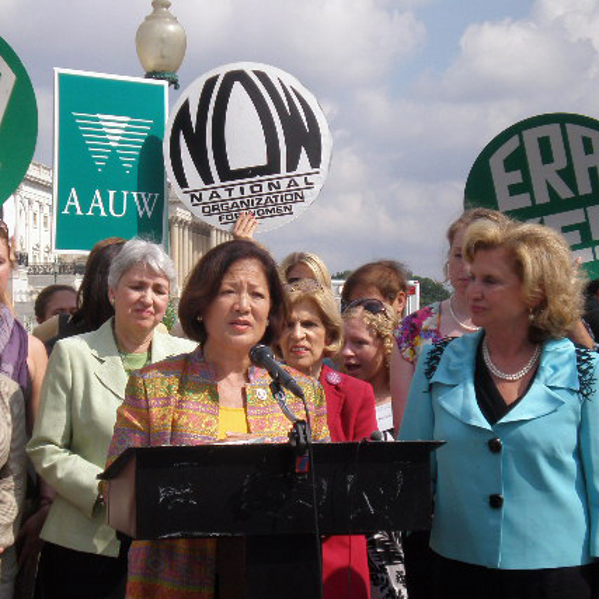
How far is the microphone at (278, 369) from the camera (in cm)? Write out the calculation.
Opposite edges: (253, 347), (302, 397)
True size across the view ~ 19.5 cm
Apparent size = sqrt((302 - 253)**2 + (397 - 347)**2) = 70 px
Focal length ~ 1090 px
Distance = focal length * true size / apparent size = 1090 * 19.5 / 70 = 303.6 cm
